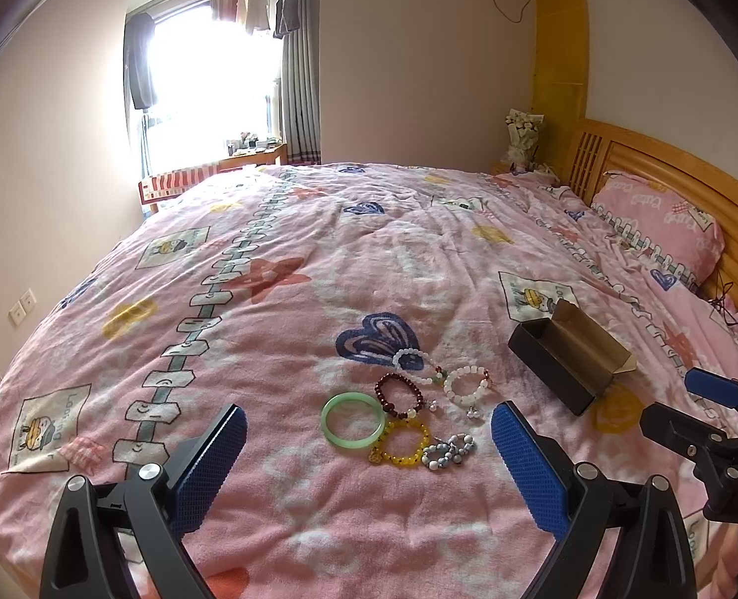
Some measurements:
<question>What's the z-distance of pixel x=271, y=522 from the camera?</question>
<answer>The depth is 22.4 cm.</answer>
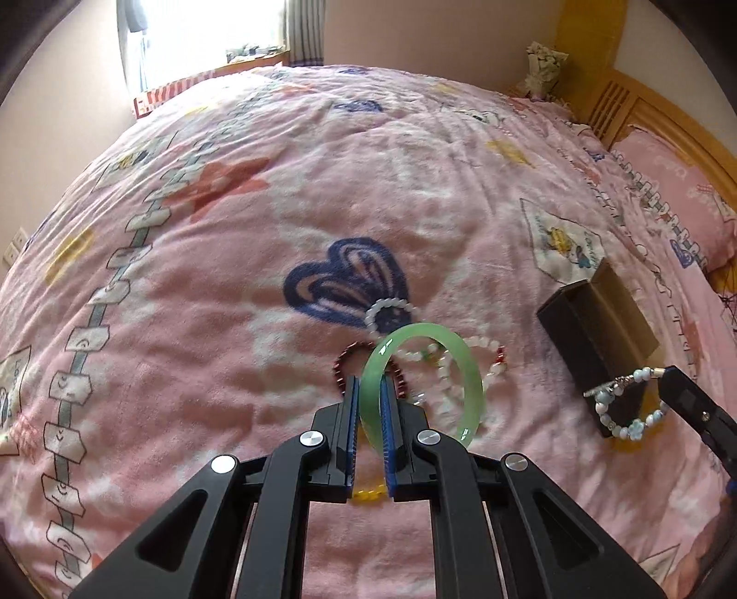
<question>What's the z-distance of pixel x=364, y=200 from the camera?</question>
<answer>The depth is 33.3 cm.</answer>
